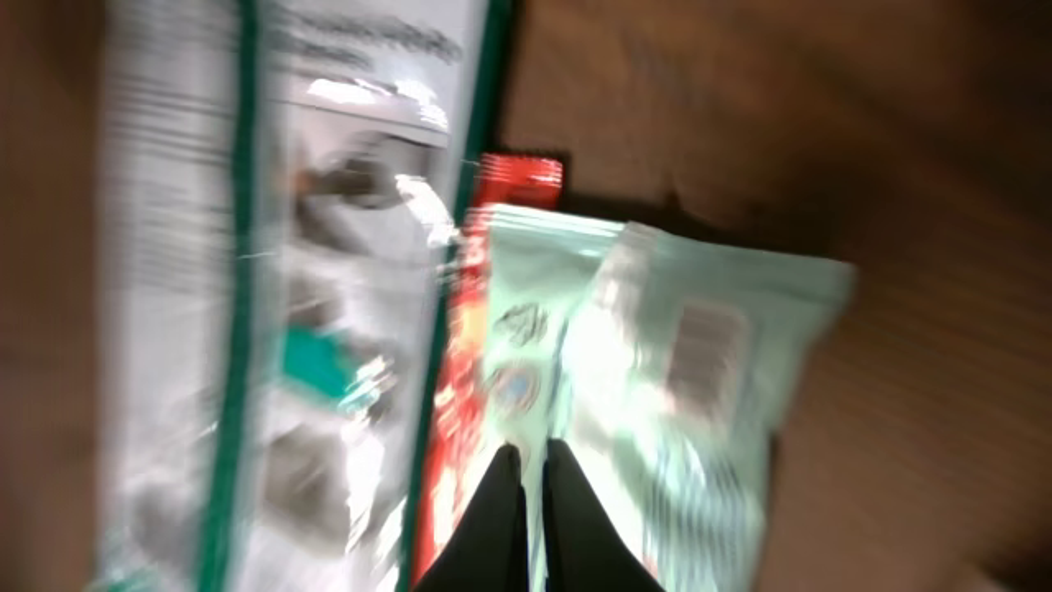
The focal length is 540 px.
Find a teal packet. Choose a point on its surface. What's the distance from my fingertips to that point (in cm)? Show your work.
Where the fingertips would meet: pixel (520, 489), depth: about 9.5 cm
Teal packet: pixel (699, 321), depth: about 14.2 cm
Ahead = object depth - fingertip depth = 14.2 - 9.5 = 4.7 cm
Right of the fingertips: about 4.8 cm
Down from the fingertips: about -2.7 cm
Straight-line distance = sqrt(ahead^2 + right^2 + down^2) = sqrt(4.7^2 + 4.8^2 + (-2.7)^2) = 7.2 cm
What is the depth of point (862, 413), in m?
0.14
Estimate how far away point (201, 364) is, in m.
0.18
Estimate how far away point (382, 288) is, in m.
0.15
